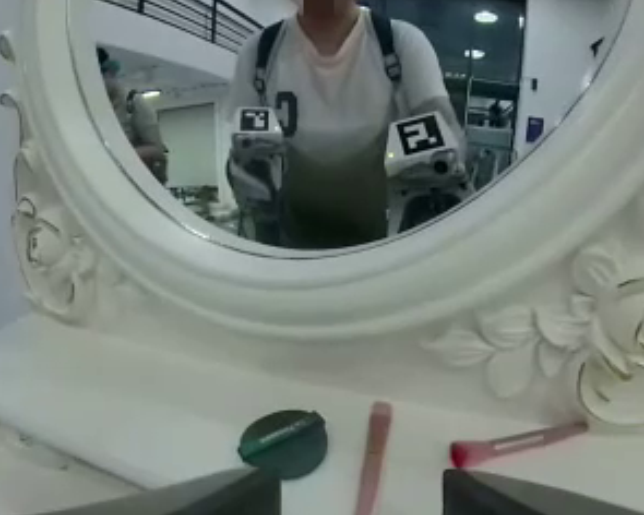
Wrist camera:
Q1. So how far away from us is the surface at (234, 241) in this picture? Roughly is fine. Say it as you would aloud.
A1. Eleven inches.

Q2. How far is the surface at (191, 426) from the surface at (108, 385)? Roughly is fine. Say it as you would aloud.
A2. Four inches.

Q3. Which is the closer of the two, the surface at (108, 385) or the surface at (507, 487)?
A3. The surface at (507, 487).

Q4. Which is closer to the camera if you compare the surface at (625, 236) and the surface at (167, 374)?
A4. The surface at (625, 236).

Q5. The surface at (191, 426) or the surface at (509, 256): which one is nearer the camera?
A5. The surface at (509, 256).

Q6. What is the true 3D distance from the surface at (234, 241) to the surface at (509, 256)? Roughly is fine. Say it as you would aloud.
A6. Eight inches.

